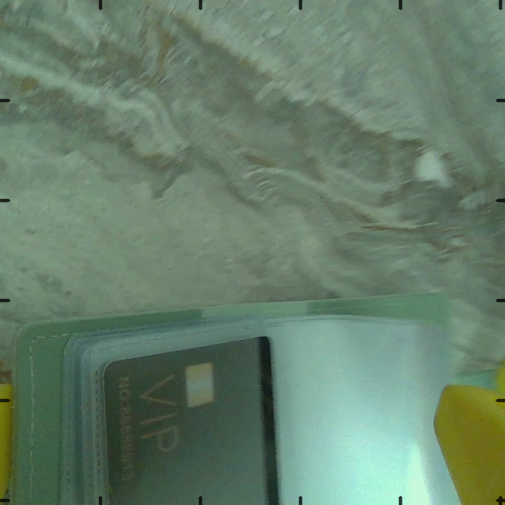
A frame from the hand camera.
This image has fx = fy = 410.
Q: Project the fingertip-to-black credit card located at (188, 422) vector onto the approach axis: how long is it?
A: 8 millimetres from the fingertips.
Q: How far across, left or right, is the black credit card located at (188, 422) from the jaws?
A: Around 10 millimetres to the left.
